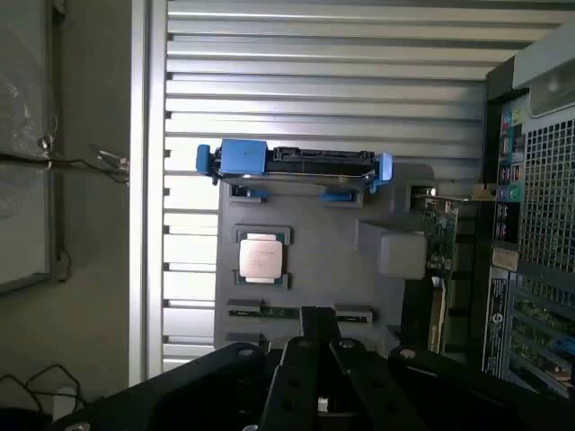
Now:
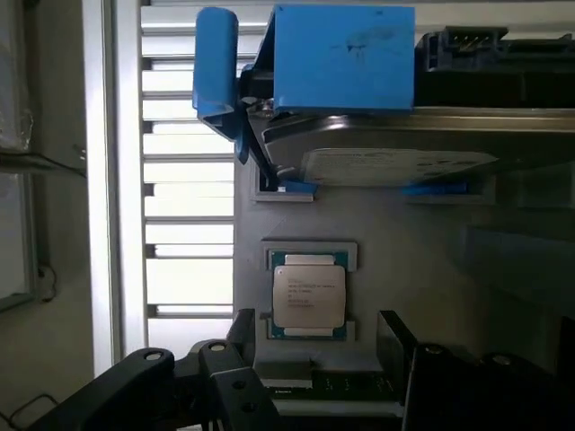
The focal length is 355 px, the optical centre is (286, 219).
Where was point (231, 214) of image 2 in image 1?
[217, 208]
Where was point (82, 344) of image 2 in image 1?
[91, 321]
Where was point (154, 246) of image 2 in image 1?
[168, 227]
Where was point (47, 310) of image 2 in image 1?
[61, 290]
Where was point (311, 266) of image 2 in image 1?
[262, 240]
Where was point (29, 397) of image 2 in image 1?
[43, 366]
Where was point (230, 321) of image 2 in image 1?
[215, 274]
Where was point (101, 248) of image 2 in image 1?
[136, 226]
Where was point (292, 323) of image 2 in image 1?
[250, 274]
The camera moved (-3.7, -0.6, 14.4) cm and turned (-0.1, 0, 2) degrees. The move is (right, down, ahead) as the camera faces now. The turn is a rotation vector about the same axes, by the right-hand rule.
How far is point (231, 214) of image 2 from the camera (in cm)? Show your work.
Match in image 1: (217, 208)
Lens distortion: small
With the camera's turn undone = (217, 208) rotated by (0.1, 0, -2) degrees = (217, 210)
Shift in x = 217 - 231 = -14 px
Pixels from centre = 217 - 286 = -69 px
Depth = (focal length · move right - pixels from centre · move ahead) / shift = (355 · (-3.7) - (-69) · 14.4) / (-14) = (-1313.5 - (-993.6)) / (-14) = -319.9 / (-14) = 22.8 cm
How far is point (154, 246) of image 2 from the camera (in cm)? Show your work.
Match in image 1: (168, 227)
Lens distortion: small
With the camera's turn undone = (168, 227) rotated by (0.1, 0, -2) degrees = (168, 230)
Shift in y = 230 - 246 = -16 px
Pixels from centre = 230 - 219 = 11 px
Depth = (focal length · move down - pixels from centre · move ahead) / shift = (355 · (-0.6) - 11 · 14.4) / (-16) = (-213 - 158.4) / (-16) = -371.4 / (-16) = 23.2 cm
